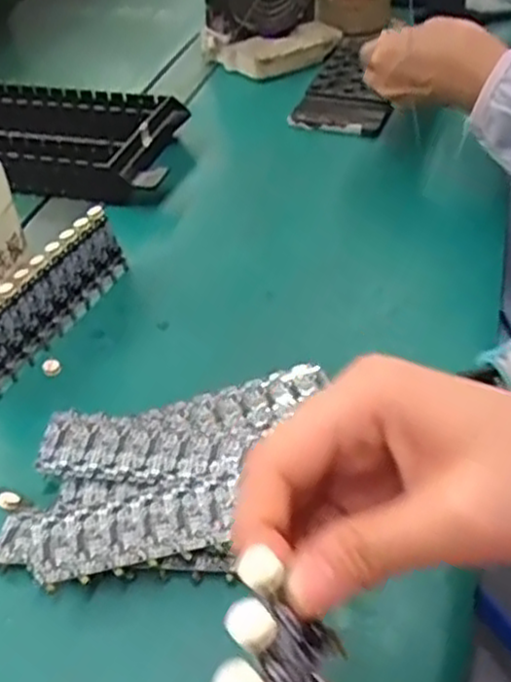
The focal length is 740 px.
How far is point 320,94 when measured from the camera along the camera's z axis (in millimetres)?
717

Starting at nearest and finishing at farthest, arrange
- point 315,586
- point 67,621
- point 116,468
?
1. point 315,586
2. point 67,621
3. point 116,468

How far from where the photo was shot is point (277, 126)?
69.5 centimetres

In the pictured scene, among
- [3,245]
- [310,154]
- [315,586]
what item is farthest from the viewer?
[310,154]

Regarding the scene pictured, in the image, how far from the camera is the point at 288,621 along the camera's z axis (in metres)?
0.178

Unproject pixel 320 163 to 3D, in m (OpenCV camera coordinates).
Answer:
(0.056, -0.151, 0.657)

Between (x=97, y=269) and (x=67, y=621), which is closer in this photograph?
(x=67, y=621)

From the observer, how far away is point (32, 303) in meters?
0.461

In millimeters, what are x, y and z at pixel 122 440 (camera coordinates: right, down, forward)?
(-68, 51, 370)

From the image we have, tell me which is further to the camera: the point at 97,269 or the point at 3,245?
the point at 97,269

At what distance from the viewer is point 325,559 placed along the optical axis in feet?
0.629

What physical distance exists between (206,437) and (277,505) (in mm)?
180

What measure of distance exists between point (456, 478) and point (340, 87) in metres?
0.590

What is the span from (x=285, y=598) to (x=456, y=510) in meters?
0.050

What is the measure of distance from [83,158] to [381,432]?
0.470 meters

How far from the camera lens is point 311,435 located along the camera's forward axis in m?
0.199

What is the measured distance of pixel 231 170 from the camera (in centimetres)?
68.2

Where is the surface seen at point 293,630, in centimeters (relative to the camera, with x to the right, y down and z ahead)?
(1.0, 7.3, 17.9)

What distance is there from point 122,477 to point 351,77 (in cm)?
49.9

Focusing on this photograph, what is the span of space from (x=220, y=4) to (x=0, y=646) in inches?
25.95

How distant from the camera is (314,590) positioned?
186mm

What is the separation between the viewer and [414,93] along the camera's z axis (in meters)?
0.577

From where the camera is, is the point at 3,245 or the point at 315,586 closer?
the point at 315,586
